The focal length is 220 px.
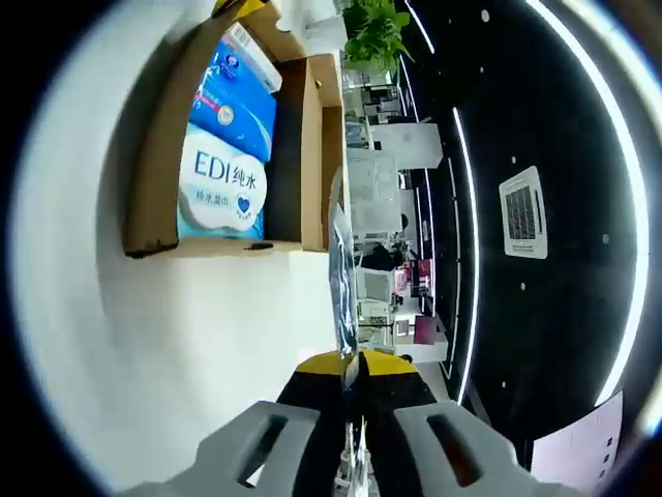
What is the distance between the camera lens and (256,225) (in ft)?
0.65

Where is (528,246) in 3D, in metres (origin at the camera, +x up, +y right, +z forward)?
(0.064, 2.027, 1.771)

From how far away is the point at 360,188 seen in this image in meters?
1.15

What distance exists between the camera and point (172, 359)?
0.423ft

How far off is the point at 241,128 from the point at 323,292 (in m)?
0.49

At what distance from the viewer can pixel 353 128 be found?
342.1cm

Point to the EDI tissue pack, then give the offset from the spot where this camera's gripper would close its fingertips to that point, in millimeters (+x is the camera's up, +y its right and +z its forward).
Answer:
(222,189), offset (103, -103, 16)

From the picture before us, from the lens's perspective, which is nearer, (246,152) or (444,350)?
(246,152)

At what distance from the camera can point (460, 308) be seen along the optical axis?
3.67 m

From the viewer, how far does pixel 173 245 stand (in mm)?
86

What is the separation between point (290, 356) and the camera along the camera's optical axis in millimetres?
356

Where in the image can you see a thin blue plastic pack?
[339,271]

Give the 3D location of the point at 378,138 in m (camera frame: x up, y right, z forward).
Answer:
(2.485, 0.751, 4.255)

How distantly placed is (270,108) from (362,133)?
377.2 centimetres

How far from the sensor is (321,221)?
0.37m

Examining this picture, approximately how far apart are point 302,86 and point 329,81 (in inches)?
4.28

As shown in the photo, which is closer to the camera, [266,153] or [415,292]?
[266,153]

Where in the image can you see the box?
(155, 146)

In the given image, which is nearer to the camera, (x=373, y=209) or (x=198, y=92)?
(x=198, y=92)

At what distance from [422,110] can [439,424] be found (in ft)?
17.59
